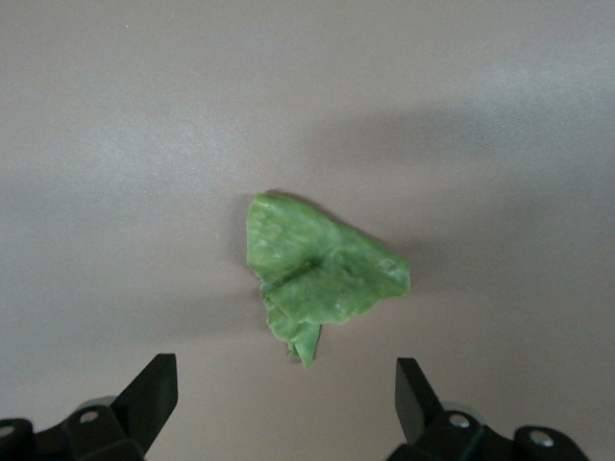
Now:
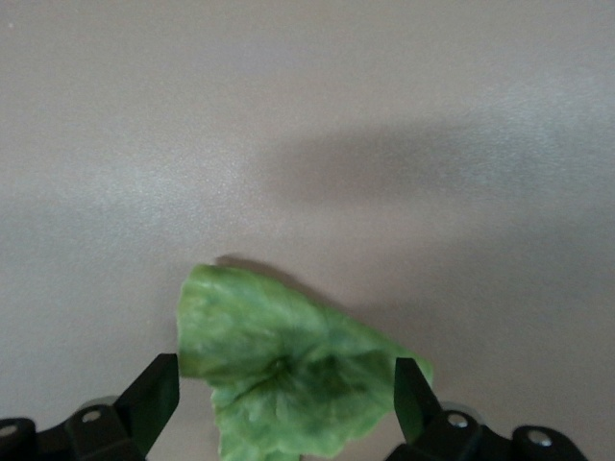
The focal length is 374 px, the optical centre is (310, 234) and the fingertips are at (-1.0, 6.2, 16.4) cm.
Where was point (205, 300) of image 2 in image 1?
[264, 214]
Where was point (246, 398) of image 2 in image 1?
[287, 283]
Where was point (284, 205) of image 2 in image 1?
[315, 156]
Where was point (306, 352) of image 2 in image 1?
[328, 251]
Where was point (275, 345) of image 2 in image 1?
[307, 246]
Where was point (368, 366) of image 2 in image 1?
[368, 264]
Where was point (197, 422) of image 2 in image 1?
[253, 299]
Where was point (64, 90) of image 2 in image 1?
[161, 71]
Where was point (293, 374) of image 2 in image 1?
[319, 266]
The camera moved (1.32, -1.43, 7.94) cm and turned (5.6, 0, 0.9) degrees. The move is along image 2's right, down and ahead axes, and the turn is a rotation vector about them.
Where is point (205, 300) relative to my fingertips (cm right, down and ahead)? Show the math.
In image 1: (264, 214)
Lens distortion: small
With the camera's turn undone = (264, 214) rotated by (-5.6, 0, -0.9) degrees = (264, 251)
Parallax in x = 264 - 205 = 59 px
Pixels from centre = 264 - 310 = -46 px
Depth = (focal length × move right - pixels from centre × move ahead) / parallax = (374 × 1.32 - (-46) × 7.94) / 59 = (493.68 - (-365.24)) / 59 = 858.92 / 59 = 14.6 cm
Right of the camera = (x - centre x) × depth / focal length = (205 - 310) × 14.6 / 374 = -4.1 cm
Down from the camera = (y - centre y) × depth / focal length = (300 - 234) × 14.6 / 374 = 2.6 cm
Offset = (right, down, depth) - fingertips = (-4.1, 2.6, 14.6) - (-1.0, 6.2, 16.4) = (-3.1, -3.6, -1.8) cm
Would the fingertips close on that exact spot? no
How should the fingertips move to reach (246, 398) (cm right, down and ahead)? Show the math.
In image 1: (287, 283)
Lens distortion: small
With the camera's turn undone = (287, 283) rotated by (-5.6, 0, -0.9) degrees = (288, 321)
Parallax in y = 321 - 398 = -77 px
Pixels from centre = 321 - 234 = 87 px
Depth = (focal length × move down - pixels from centre × move ahead) / parallax = (374 × (-1.43) - 87 × 7.94) / (-77) = (-534.82 - 690.78) / (-77) = -1225.6 / (-77) = 15.9 cm
Right of the camera = (x - centre x) × depth / focal length = (246 - 310) × 15.9 / 374 = -2.7 cm
Down from the camera = (y - centre y) × depth / focal length = (398 - 234) × 15.9 / 374 = 7.0 cm
Offset = (right, down, depth) - fingertips = (-2.7, 7.0, 15.9) - (-1.0, 6.2, 16.4) = (-1.7, 0.8, -0.5) cm
Would the fingertips close on that exact spot? yes
